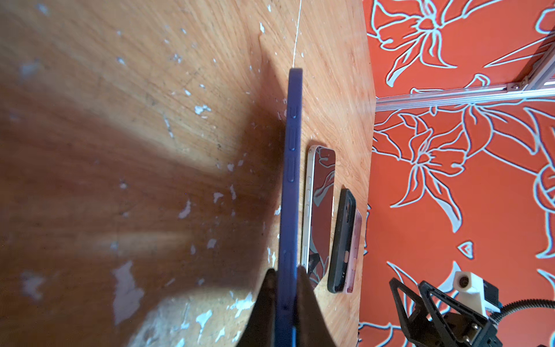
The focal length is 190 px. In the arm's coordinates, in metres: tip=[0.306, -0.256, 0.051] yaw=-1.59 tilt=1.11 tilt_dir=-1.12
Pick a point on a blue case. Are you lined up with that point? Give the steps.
Blue case: pixel (289, 180)
Spot straight below the gripper: (228, 259)
Offset right in the image: about -0.001 m
Offset up in the image: about 0.045 m
Image right, in the arm's axes = (cos(yaw), sin(yaw)) = (cos(-1.59), sin(-1.59)) = (-0.019, -1.000)
Image up, in the arm's axes = (-sin(yaw), cos(yaw)) = (1.000, -0.019)
Move = offset right * image right + offset up * image up = -0.001 * (-0.019, -1.000) + 0.045 * (1.000, -0.019) = (0.045, 0.000) m
Goal = tip + move = (0.306, -0.256) + (0.045, 0.000) = (0.351, -0.256) m
Distance to move = sqrt(0.045^2 + 0.000^2) = 0.045 m
Lined up (within 0.02 m)? 0.045 >= 0.02, so no
